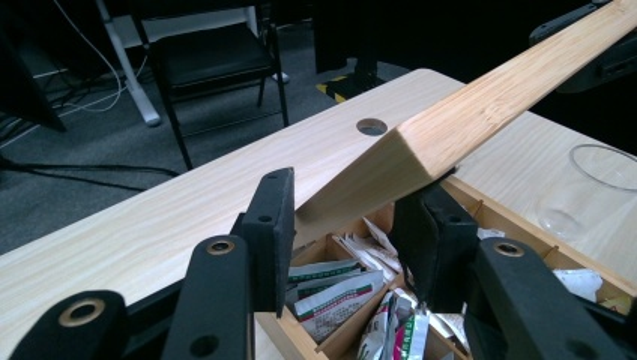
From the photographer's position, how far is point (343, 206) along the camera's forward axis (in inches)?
3.68

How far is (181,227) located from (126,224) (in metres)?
0.07

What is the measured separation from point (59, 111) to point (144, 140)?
57.6cm

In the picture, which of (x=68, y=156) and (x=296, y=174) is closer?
(x=296, y=174)

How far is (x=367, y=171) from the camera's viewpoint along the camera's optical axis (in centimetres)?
7.7

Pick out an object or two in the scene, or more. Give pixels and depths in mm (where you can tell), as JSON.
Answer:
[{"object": "lid", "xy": [464, 113], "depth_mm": 70}, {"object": "glass", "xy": [594, 186]}]

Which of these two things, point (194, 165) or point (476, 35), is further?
point (194, 165)

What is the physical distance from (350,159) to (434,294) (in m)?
0.40

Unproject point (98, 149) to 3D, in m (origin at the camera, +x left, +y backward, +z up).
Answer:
(0.987, -1.452, 0.139)

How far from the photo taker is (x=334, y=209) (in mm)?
98

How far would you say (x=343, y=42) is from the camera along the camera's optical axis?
5.662 ft

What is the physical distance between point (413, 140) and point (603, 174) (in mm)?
403

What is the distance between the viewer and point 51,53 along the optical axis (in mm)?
1675

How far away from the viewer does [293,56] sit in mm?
2140

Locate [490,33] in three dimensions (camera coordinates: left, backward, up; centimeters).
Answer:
(-52.0, -97.8, 44.3)

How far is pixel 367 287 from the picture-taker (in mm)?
243

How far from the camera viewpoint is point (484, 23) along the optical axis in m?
0.99
